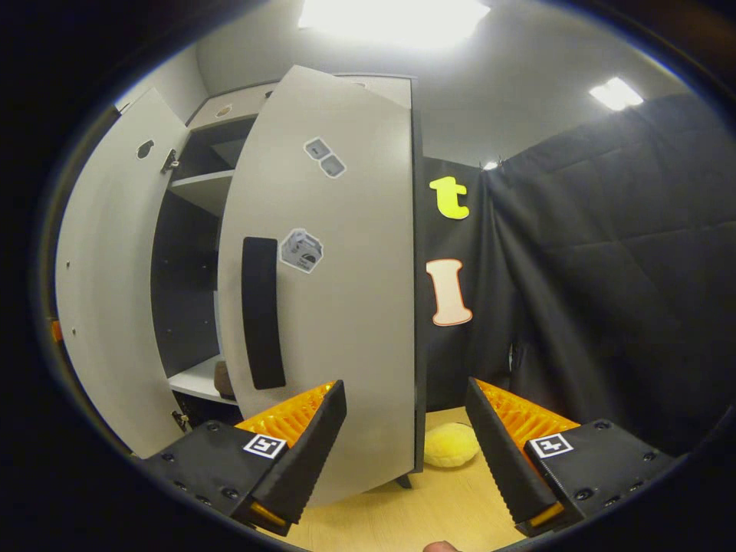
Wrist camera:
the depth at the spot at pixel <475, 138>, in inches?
45.8 in

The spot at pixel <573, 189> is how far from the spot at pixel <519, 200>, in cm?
32.0 cm

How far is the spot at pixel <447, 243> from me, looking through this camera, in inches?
42.0 in

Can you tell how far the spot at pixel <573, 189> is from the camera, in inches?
25.7 in

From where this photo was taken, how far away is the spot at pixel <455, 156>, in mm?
1183 mm

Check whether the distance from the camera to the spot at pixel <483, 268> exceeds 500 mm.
yep

